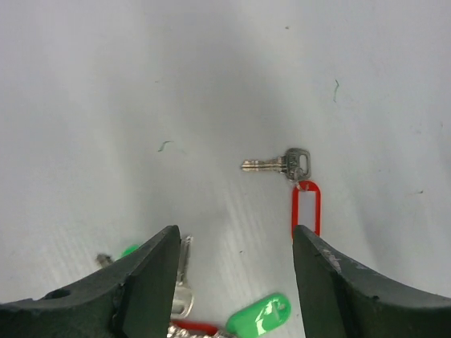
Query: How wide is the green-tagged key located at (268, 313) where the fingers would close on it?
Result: Approximately 23 millimeters.
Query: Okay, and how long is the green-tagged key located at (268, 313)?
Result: Approximately 44 millimeters.
